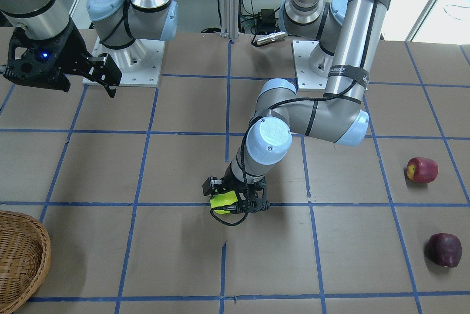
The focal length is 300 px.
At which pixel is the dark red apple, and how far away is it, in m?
(446, 249), 0.750 m
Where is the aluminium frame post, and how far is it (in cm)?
(229, 8), 109.0 cm
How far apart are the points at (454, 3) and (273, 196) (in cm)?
298.4
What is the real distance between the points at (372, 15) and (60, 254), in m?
0.891
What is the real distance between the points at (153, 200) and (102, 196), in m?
0.140
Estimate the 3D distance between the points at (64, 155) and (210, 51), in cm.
61.8
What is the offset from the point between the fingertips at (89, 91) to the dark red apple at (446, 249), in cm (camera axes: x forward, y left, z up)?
14.0, -80.8, -35.8
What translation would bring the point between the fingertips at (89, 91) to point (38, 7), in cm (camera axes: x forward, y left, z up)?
-20.9, -4.4, 6.4
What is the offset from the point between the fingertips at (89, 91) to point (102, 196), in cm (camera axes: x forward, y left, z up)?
23.5, 8.8, -24.1
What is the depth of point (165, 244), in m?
0.793
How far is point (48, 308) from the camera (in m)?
0.703
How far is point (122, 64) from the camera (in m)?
1.043
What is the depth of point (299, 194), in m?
0.878
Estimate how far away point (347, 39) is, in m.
0.573
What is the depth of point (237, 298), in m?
0.734
